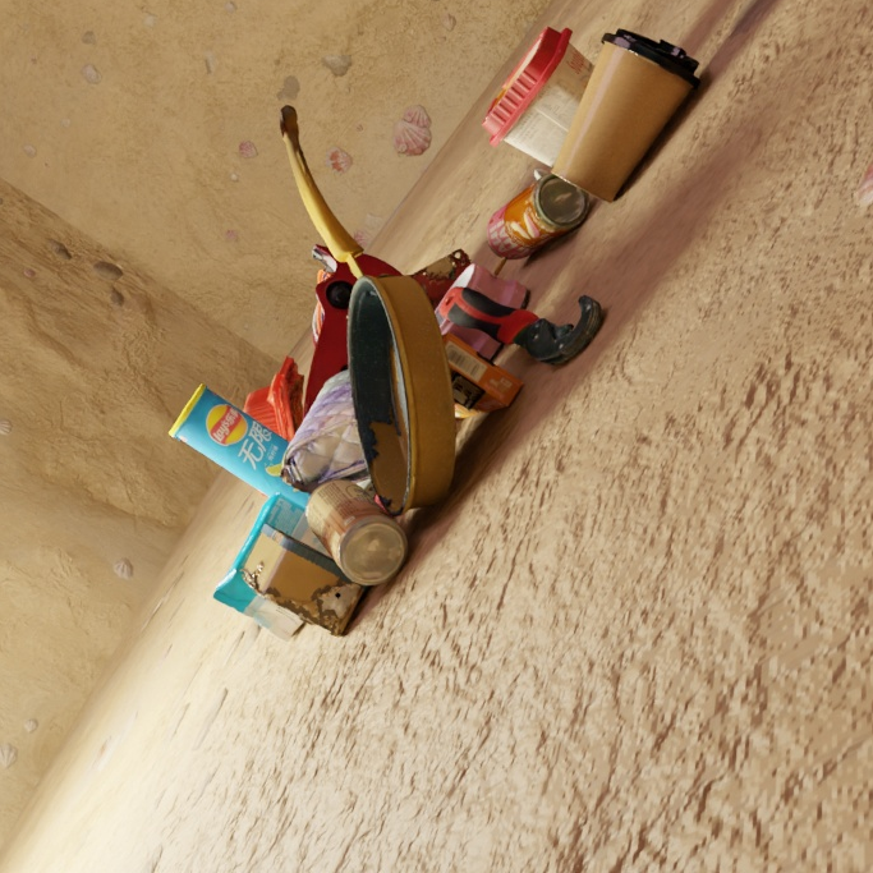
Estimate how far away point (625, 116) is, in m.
0.974
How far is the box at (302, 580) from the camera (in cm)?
105.4
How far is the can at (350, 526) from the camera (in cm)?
97.8
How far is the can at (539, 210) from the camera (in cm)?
116.2
